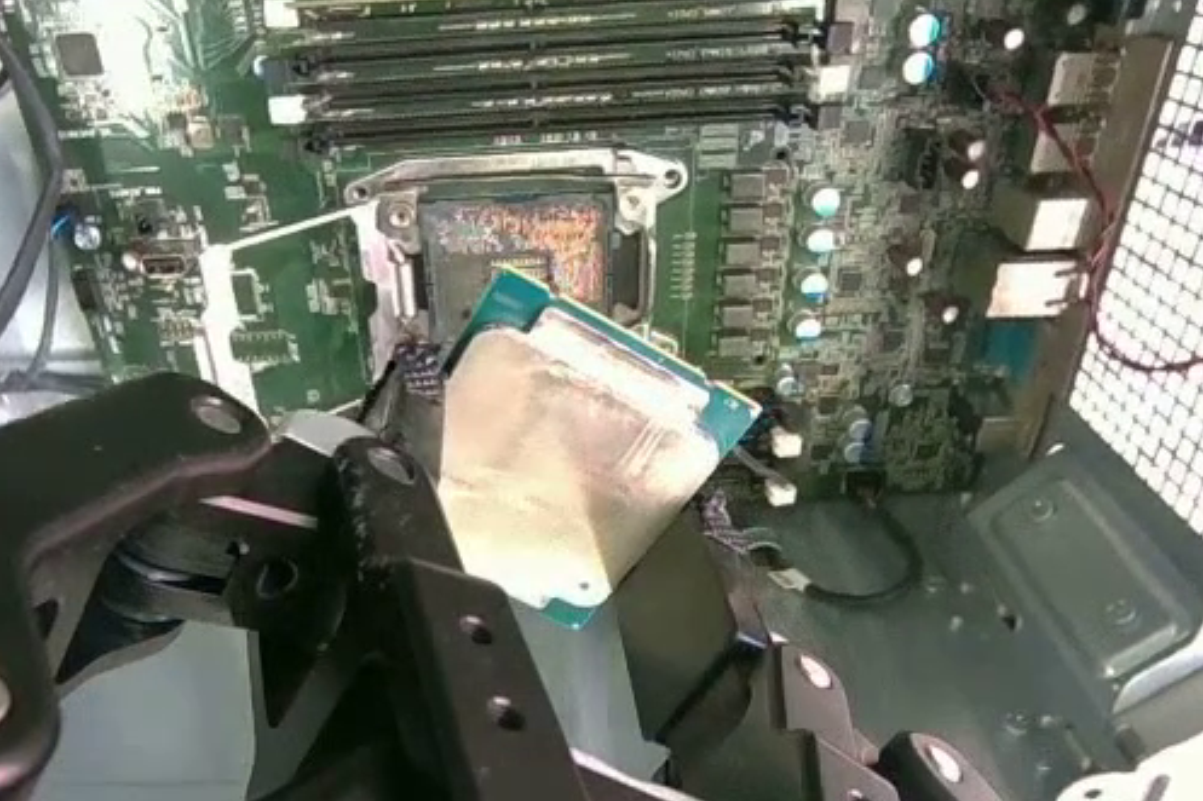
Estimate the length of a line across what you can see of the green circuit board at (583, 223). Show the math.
Physical size ≈ 28.2 cm
Edge pixels: (73, 223), (998, 223)
Size in the image = 998 - 73 = 925 px
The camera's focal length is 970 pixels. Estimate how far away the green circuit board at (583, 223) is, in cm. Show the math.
Distance from the camera = focal length · physical size / size in the image = 970 · 28.2 / 925 = 29.6 cm
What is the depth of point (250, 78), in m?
0.27
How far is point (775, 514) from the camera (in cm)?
34.8
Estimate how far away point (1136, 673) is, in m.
0.22
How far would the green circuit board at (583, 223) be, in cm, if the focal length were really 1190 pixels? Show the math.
Distance from the camera = focal length · physical size / size in the image = 1190 · 28.2 / 925 = 36.3 cm
